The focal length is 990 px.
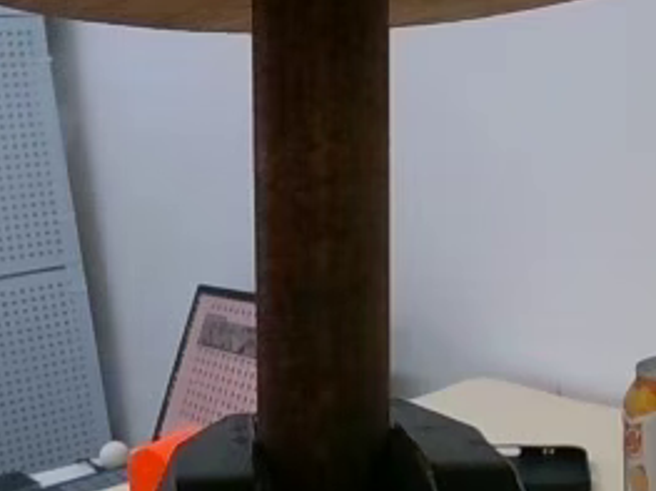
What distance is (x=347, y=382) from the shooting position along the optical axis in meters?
0.08

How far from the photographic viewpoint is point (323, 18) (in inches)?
3.45

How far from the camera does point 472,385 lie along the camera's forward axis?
86.1 cm

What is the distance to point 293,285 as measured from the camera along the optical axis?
3.31 inches

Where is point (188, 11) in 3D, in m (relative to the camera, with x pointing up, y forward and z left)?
(0.030, 0.129, 0.018)

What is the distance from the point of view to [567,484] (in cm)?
60.5

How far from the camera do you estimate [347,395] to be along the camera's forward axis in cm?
8.3

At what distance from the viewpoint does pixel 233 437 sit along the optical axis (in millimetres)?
89

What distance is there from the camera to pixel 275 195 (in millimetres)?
86

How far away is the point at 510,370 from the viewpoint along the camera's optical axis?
2.846 ft
